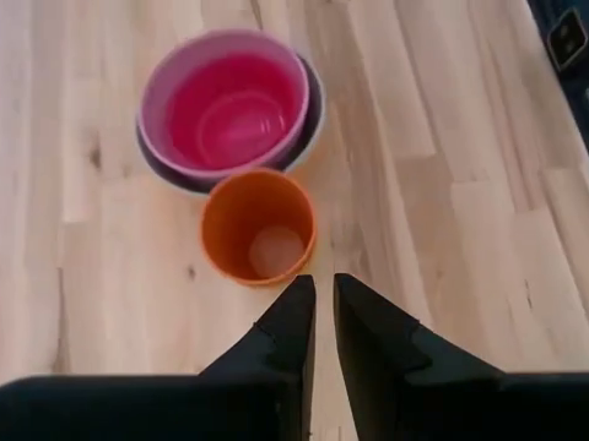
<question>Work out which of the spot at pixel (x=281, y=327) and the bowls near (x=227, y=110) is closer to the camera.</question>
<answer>spot at pixel (x=281, y=327)</answer>
